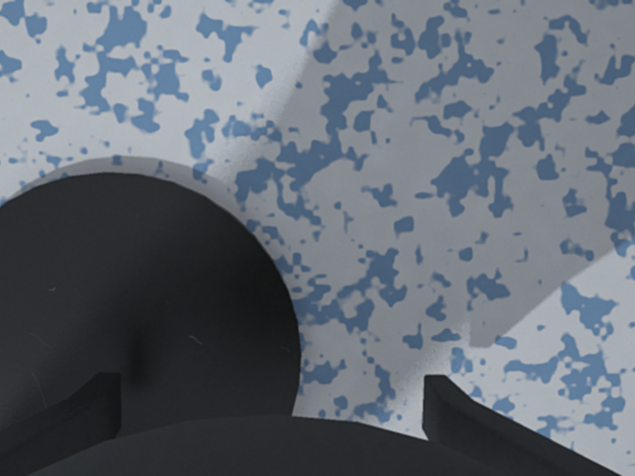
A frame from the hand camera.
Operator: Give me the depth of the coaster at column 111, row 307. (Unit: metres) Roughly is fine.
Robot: 0.17
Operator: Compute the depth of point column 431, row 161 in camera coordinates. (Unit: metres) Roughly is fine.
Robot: 0.17
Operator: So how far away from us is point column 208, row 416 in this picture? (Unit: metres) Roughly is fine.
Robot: 0.17
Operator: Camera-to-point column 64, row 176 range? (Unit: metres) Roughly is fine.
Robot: 0.16
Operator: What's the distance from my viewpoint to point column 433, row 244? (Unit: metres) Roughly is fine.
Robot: 0.17
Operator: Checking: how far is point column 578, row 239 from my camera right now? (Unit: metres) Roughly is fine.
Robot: 0.17
